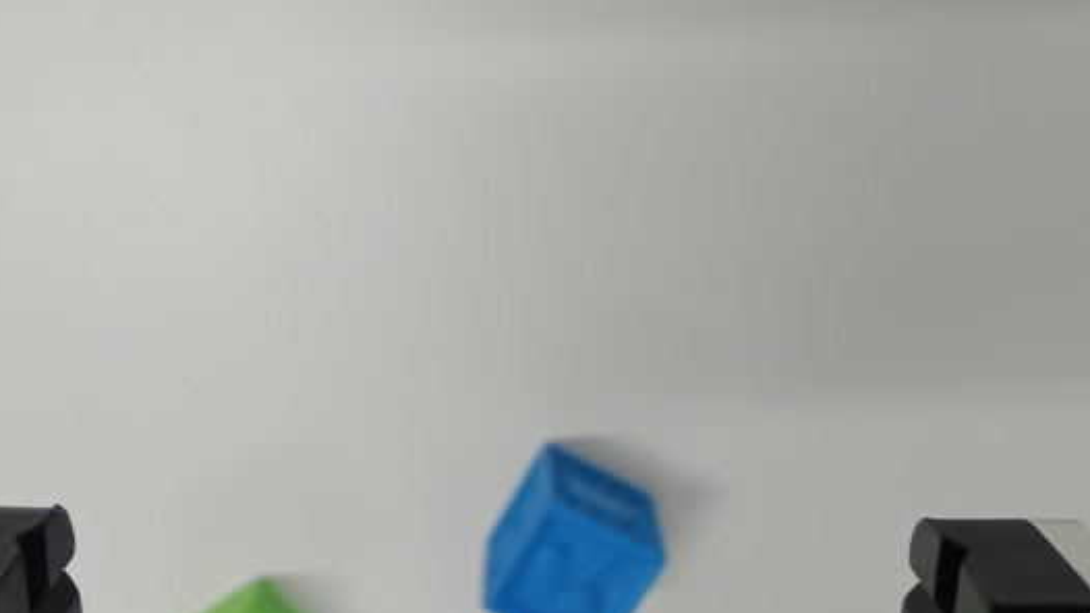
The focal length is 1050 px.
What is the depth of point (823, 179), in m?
0.421
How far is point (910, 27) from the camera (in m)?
0.406
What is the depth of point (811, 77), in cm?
41.1
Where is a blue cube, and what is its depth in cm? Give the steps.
Pixel: (575, 553)
Opposite edges: (502, 516), (644, 592)
Size in the image = √((644 − 502)² + (592 − 516)²) = 161 px
Actual size ≈ 6.8 cm
Distance from the camera = focal length × actual size ÷ size in the image = 1050 × 6.8 ÷ 161 = 44.3 cm
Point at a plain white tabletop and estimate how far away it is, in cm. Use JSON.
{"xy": [498, 75], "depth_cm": 41.2}
